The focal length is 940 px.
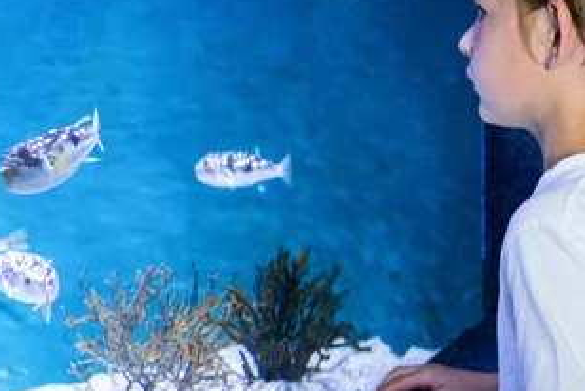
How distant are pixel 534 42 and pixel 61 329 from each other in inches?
73.3

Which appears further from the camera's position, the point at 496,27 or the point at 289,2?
the point at 289,2

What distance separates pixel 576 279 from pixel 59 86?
6.10ft

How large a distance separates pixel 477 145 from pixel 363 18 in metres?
1.17

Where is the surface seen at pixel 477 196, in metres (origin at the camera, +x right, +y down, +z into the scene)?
(0.74, 0.00, 3.75)

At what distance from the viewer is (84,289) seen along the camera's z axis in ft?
10.1

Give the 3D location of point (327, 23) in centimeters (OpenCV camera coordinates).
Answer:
(17, -82, 447)

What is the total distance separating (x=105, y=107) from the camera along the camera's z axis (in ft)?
9.97

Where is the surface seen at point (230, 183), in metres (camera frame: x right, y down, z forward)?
(-0.28, -0.06, 4.24)

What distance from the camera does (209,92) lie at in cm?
409

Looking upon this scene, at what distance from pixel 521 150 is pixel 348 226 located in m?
1.93

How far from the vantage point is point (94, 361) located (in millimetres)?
2905

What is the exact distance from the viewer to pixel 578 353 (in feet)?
4.18

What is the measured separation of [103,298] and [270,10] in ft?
5.41

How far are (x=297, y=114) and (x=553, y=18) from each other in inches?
124

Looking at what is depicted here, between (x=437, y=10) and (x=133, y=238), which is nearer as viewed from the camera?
(x=133, y=238)

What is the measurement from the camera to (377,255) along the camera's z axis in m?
4.99

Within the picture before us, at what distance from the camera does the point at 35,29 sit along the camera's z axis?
2650 mm

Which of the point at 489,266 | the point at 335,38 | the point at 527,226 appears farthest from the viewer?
the point at 335,38

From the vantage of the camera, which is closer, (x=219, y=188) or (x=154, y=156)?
(x=154, y=156)

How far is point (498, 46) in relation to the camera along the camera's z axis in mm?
1566

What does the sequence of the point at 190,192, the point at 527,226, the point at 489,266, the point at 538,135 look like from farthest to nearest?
1. the point at 190,192
2. the point at 489,266
3. the point at 538,135
4. the point at 527,226

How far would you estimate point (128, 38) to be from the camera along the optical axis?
3.08m
